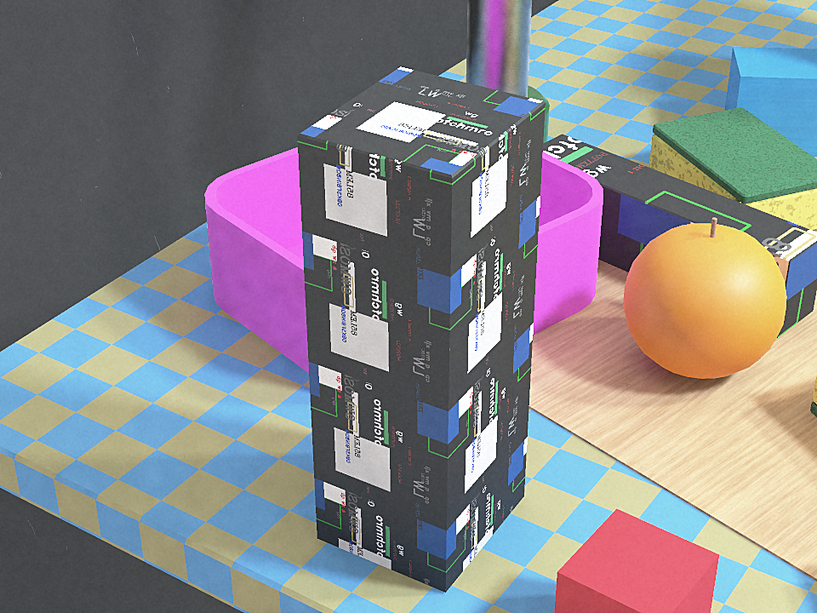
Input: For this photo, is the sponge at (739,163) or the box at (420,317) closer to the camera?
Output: The box.
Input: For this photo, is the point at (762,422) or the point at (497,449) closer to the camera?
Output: The point at (497,449).
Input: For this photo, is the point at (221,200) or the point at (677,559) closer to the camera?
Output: The point at (677,559).
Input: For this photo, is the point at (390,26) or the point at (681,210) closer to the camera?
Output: The point at (681,210).
